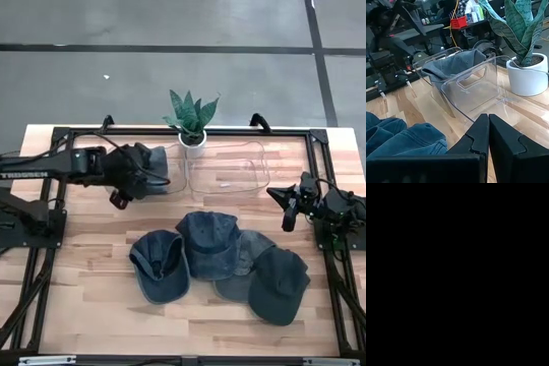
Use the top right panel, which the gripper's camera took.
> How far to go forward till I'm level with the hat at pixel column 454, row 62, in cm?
about 37.0 cm
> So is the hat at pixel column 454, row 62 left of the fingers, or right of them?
left
